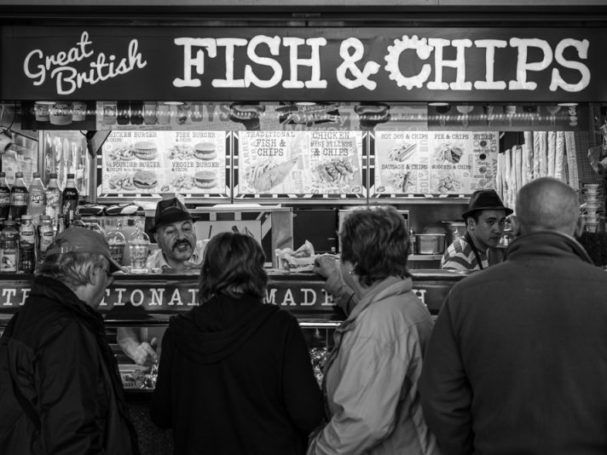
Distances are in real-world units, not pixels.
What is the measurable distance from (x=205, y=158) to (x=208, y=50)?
358 cm

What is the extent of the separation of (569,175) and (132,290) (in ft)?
11.8

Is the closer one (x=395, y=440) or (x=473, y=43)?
(x=395, y=440)

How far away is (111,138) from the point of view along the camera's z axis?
306 inches

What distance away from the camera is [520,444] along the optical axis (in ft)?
7.49

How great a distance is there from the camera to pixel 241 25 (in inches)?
168

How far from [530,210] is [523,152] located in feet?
15.8

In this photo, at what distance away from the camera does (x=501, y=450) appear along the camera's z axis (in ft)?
7.63

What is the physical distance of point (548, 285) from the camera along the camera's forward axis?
7.44 ft

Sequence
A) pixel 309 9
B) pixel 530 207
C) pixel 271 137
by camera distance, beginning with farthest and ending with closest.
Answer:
pixel 271 137 > pixel 309 9 > pixel 530 207

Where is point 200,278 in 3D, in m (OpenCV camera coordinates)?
(-0.45, 0.22, 2.86)

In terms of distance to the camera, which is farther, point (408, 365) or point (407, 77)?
point (407, 77)

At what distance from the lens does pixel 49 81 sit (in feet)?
14.2

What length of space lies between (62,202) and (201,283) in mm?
2722

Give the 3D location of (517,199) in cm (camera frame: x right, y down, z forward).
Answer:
(82, -11, 247)

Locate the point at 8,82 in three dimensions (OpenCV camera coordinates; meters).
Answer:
(-1.96, -0.97, 4.34)

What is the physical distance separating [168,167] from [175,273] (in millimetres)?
3809

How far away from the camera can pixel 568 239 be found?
2.34 m

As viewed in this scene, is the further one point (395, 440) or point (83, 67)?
point (83, 67)

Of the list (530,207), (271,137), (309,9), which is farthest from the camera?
(271,137)

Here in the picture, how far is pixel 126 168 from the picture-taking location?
7.75 m

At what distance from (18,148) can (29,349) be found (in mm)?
2805

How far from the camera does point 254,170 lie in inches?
305
